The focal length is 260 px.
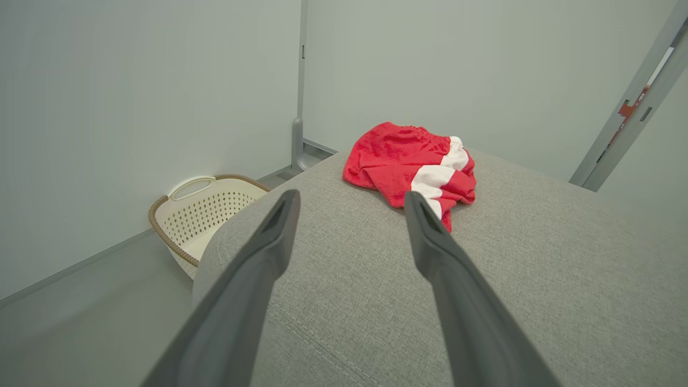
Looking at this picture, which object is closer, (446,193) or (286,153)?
(446,193)

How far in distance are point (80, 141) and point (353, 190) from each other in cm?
47.4

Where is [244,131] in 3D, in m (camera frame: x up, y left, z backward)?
(0.144, 0.266, -0.702)

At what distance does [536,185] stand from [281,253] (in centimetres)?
45.8

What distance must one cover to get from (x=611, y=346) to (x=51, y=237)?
0.785 meters

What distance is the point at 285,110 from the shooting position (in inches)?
31.27

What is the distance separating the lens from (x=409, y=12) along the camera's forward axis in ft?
2.498

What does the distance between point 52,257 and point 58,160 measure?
0.642 feet

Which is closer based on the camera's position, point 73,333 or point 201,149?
point 73,333

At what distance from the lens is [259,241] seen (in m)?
0.078

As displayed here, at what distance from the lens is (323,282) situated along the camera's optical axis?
234 mm

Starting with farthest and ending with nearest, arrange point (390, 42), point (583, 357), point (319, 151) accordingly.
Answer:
point (319, 151), point (390, 42), point (583, 357)

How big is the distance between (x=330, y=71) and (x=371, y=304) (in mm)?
913

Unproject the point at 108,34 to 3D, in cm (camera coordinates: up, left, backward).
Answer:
(24.2, 37.5, -39.8)

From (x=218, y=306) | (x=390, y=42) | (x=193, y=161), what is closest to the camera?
(x=218, y=306)

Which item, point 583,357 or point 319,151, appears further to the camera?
point 319,151

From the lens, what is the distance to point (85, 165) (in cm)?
44.6

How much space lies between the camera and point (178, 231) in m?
0.641

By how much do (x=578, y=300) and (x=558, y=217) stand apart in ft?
0.443

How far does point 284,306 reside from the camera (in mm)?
220

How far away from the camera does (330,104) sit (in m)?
1.026

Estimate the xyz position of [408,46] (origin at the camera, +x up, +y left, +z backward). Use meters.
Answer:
(0.427, -0.199, -0.800)

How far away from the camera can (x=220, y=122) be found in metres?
0.635
